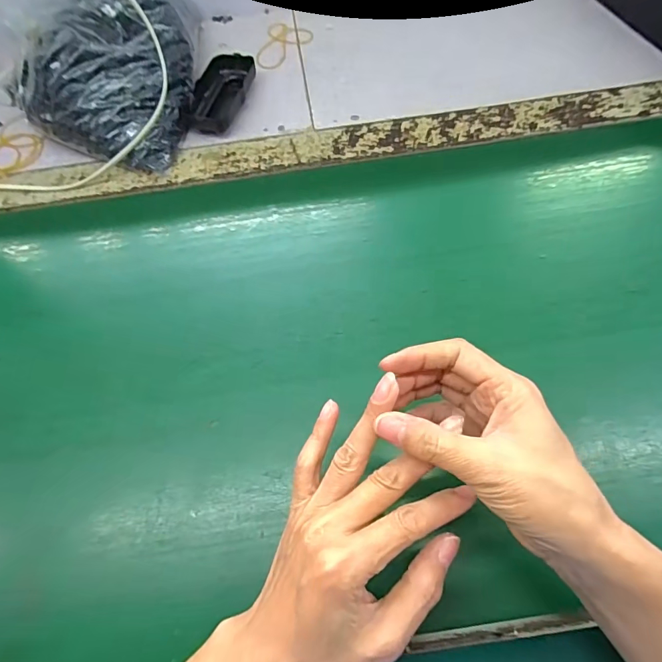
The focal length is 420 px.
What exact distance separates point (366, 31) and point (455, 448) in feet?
1.769

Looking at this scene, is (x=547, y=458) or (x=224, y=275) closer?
(x=547, y=458)

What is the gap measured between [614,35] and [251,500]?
62.5 centimetres

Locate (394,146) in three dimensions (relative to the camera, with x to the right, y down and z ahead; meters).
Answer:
(0.066, -0.191, 0.441)

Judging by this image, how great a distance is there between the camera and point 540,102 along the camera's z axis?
45.7cm

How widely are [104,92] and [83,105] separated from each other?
0.93 inches

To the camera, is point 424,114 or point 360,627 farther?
point 424,114

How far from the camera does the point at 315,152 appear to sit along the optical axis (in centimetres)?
44.3

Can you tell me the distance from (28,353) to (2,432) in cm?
6.1

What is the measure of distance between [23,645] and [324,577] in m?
0.239

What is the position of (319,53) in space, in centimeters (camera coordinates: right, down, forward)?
(-1.4, -33.9, 51.9)

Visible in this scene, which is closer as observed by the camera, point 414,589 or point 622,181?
point 414,589

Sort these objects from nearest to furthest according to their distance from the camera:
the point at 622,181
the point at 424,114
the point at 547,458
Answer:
the point at 547,458 → the point at 622,181 → the point at 424,114

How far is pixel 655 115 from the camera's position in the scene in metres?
0.439

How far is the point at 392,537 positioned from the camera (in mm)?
209

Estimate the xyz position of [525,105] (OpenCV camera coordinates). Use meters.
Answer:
(0.209, -0.242, 0.456)

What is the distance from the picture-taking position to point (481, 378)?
23.5cm

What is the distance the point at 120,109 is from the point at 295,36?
10.01 inches

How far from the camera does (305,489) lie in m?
0.246

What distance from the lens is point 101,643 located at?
27.7cm

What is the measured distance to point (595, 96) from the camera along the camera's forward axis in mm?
456

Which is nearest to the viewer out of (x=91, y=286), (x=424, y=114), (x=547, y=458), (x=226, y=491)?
(x=547, y=458)

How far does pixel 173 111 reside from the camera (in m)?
0.442
